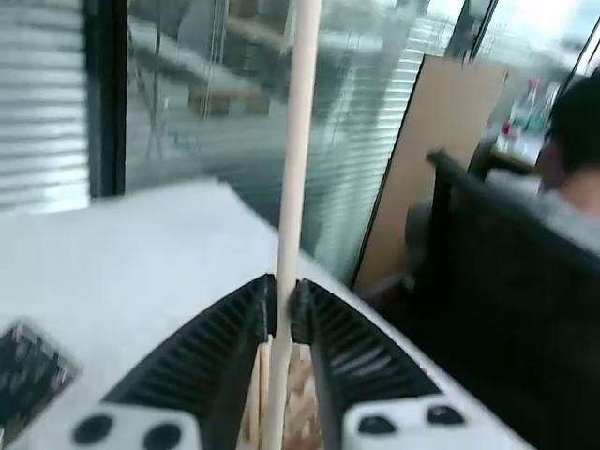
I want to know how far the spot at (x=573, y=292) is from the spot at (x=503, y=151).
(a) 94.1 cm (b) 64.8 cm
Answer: (a)
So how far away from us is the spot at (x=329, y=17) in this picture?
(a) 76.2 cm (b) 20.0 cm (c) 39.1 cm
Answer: (a)
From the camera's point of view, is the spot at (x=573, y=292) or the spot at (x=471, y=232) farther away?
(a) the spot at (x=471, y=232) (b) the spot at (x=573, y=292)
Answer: (a)
